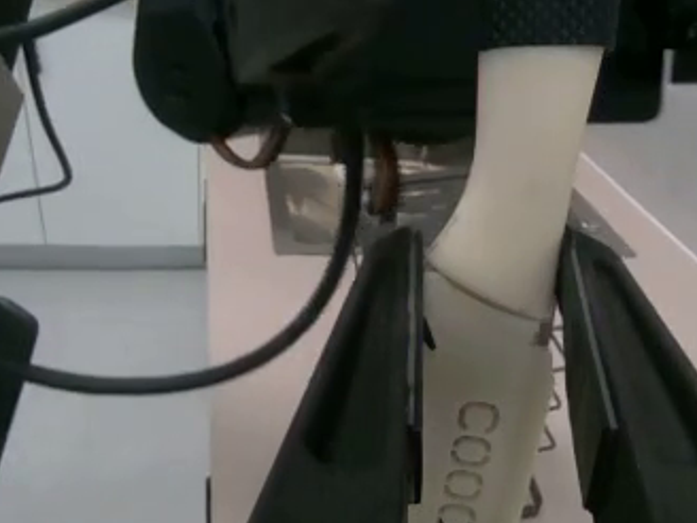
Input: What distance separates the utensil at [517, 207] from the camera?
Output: 11.5 cm
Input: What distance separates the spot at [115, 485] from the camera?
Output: 147.7 cm
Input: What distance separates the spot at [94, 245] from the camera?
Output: 194.8 cm
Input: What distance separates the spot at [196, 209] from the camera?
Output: 191.0 cm
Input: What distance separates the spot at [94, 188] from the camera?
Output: 185.7 cm
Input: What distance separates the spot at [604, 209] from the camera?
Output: 99.9 cm
